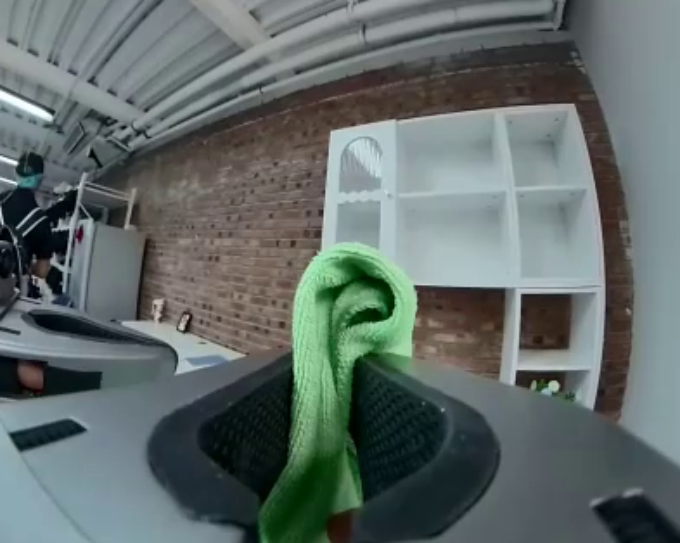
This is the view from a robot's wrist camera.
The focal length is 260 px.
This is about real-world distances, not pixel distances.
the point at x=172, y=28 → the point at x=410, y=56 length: 172.8 cm
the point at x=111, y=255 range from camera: 184.3 cm
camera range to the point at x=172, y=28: 117.3 cm
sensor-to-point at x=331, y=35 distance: 110.5 cm
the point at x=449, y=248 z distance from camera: 109.5 cm
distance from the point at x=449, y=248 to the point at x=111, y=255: 255.4 cm
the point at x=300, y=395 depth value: 9.6 cm
